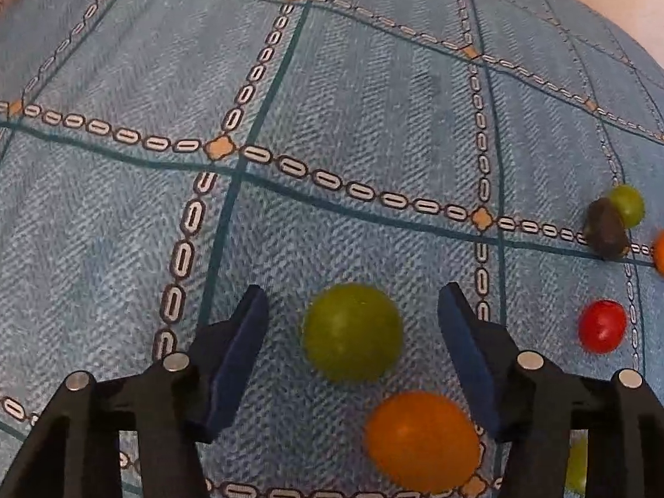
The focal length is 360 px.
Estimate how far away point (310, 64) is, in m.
0.18
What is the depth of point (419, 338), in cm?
13.6
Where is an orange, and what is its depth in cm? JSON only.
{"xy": [420, 439], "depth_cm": 9.2}
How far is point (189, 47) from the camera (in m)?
0.16
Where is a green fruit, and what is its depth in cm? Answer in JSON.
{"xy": [351, 333], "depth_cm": 10.1}
